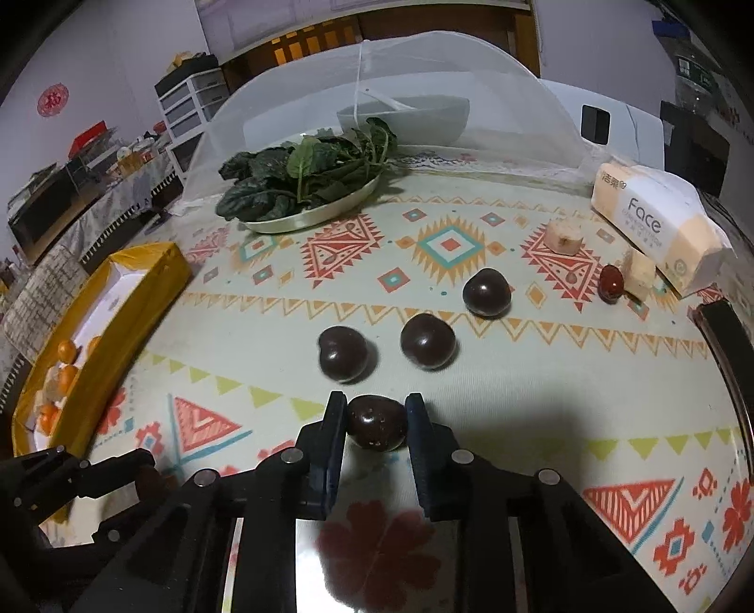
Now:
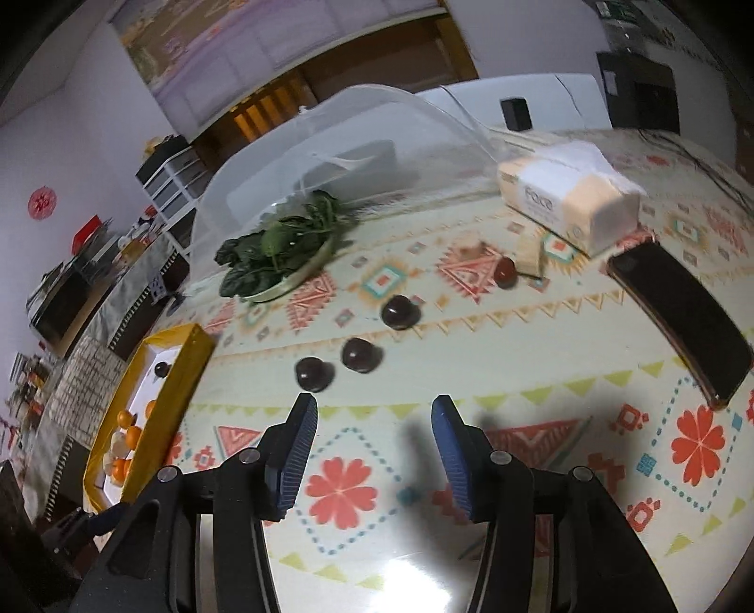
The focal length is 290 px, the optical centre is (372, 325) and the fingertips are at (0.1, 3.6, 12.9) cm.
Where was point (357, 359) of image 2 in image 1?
[426, 348]
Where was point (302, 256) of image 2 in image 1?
[340, 188]
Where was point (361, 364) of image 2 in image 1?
[430, 356]
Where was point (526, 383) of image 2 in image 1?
[634, 430]
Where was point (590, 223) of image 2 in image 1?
[698, 263]
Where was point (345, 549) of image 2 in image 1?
out of view
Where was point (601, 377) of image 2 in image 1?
[692, 435]
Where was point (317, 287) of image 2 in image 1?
[352, 231]
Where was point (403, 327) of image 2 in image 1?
[489, 316]
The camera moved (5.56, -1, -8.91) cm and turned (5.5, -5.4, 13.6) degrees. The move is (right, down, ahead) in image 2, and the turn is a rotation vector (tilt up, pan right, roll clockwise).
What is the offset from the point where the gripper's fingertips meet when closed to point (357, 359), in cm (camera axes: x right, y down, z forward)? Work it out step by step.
In image 1: (426, 348)
Lens distortion: small
With the camera's turn undone = (426, 348) rotated by (-5.5, 5.4, -13.6) degrees = (463, 360)
Shift in x = 463 - 357 = 106 px
Pixels from centre = 463 - 372 = 91 px
Depth = (focal length × move right - pixels from centre × move ahead) / shift = (290 × 5.56 - 91 × (-8.91)) / 106 = (1612.4 - (-810.81)) / 106 = 2423.21 / 106 = 22.9 cm
Right of the camera = (x - centre x) × depth / focal length = (357 - 372) × 22.9 / 290 = -1.2 cm
Down from the camera = (y - centre y) × depth / focal length = (359 - 325) × 22.9 / 290 = 2.7 cm
From the fingertips = (right, down, depth) - fingertips = (-1.2, 2.7, 22.9) - (0.1, 3.6, 12.9) = (-1.3, -0.9, 10.0) cm
Between the fingers? no
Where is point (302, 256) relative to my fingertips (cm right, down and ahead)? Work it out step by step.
In image 1: (340, 188)
Lens distortion: small
With the camera's turn undone = (340, 188) rotated by (-5.5, 5.4, -13.6) degrees = (341, 229)
Shift in x = 341 - 302 = 39 px
Pixels from centre = 341 - 372 = -31 px
Depth = (focal length × move right - pixels from centre × move ahead) / shift = (290 × 5.56 - (-31) × (-8.91)) / 39 = (1612.4 - 276.21) / 39 = 1336.19 / 39 = 34.3 cm
Right of the camera ≈ -8.5 cm
Down from the camera ≈ -8.4 cm
From the fingertips = (right, down, depth) - fingertips = (-8.5, -8.4, 34.3) - (0.1, 3.6, 12.9) = (-8.6, -12.0, 21.4) cm
Between the fingers? no
